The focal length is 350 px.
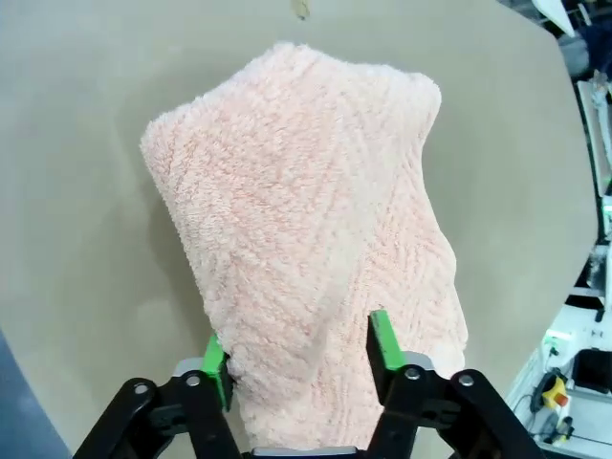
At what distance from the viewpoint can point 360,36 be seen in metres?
0.26

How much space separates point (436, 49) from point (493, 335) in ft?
1.15

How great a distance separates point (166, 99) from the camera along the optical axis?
0.18 m

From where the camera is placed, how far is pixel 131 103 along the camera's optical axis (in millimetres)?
173

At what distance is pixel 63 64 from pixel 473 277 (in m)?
0.41

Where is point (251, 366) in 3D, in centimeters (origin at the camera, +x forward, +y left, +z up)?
(13.2, 2.1, -5.3)

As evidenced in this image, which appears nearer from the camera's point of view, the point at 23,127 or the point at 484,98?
the point at 23,127

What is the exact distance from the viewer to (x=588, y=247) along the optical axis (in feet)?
2.26

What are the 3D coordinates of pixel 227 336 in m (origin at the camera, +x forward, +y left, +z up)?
(0.132, 0.031, -0.040)

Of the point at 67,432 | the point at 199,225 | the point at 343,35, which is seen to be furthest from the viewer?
the point at 343,35

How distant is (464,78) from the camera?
35.1 centimetres

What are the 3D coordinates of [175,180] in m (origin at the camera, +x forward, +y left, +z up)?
(0.125, 0.049, 0.021)

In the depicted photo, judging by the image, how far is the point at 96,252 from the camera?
16.6cm

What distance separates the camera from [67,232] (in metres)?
0.16

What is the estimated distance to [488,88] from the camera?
1.260 feet

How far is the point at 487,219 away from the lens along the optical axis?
36.8 cm

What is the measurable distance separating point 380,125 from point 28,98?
19.5cm

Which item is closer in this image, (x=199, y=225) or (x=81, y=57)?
(x=199, y=225)

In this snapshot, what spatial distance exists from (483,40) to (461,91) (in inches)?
5.48

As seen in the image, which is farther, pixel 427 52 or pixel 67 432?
pixel 427 52

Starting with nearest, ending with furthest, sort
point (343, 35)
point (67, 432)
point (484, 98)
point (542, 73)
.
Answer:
point (67, 432)
point (343, 35)
point (484, 98)
point (542, 73)

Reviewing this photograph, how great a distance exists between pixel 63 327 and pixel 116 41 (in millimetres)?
168

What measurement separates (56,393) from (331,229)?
7.10 inches
